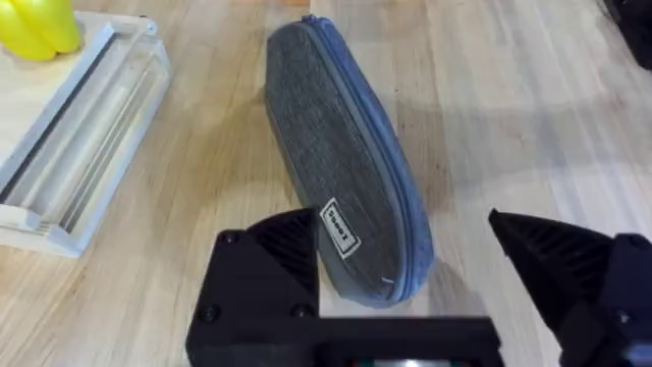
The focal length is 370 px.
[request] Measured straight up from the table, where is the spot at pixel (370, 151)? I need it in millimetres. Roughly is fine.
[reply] It's 101 millimeters up.
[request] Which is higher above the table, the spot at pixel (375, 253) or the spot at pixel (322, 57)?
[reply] It's the spot at pixel (322, 57).
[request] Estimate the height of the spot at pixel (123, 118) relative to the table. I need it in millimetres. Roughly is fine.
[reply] It's 15 millimeters up.
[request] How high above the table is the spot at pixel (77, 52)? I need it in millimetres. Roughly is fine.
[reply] It's 59 millimeters up.
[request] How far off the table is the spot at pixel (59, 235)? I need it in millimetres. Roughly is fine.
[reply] It's 31 millimeters up.
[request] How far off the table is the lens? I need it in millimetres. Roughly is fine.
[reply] It's 270 millimeters up.
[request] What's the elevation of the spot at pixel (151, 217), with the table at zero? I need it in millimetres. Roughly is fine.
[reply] It's 0 millimeters up.
